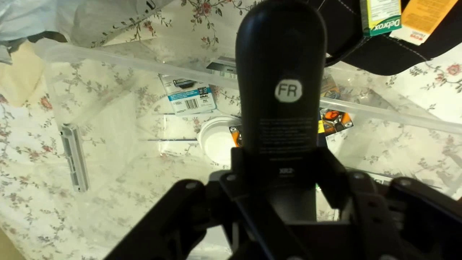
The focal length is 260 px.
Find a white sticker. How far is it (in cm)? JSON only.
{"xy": [287, 91], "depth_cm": 13.8}
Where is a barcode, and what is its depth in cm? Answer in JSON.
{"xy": [191, 103], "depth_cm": 60.3}
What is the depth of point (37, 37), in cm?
31.4
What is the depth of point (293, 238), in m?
0.078
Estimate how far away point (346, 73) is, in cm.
52.9
